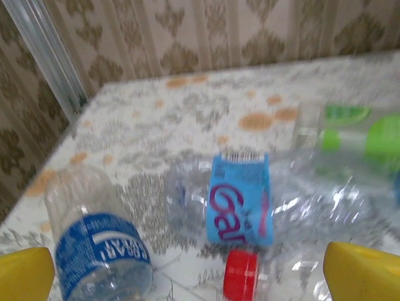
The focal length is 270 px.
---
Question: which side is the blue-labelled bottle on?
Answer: Left

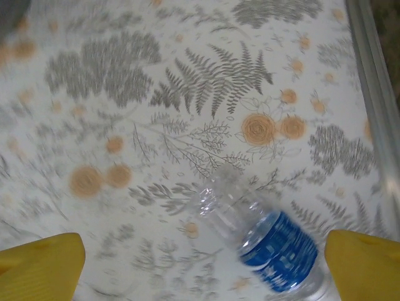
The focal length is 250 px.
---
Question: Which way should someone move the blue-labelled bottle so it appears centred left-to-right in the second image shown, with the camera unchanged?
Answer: Left

